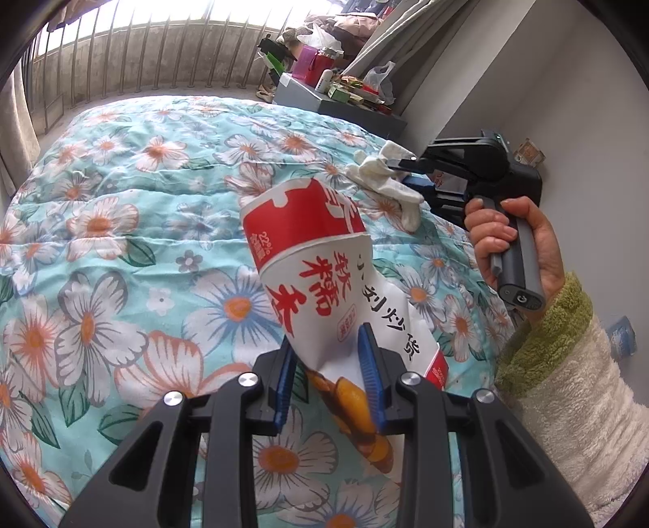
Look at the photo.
When you look at this photo, can you tell me which of the two, the spot at pixel (393,250) or the spot at pixel (318,343), is positioned farther away from the camera that took it?
The spot at pixel (393,250).
Pick the farther one: the spot at pixel (157,93) or the spot at pixel (330,477).
The spot at pixel (157,93).
Measure the spot at pixel (318,343) to the spot at pixel (370,363), straight line.
~0.022 m.
What's the depth to the spot at pixel (370,363)?
~0.091 m.
If you measured from the camera, would the spot at pixel (469,432) or the spot at pixel (459,164) be closer?
The spot at pixel (469,432).
How far are the spot at pixel (330,477) and the spot at pixel (393,250) from each other?
~0.195 m.
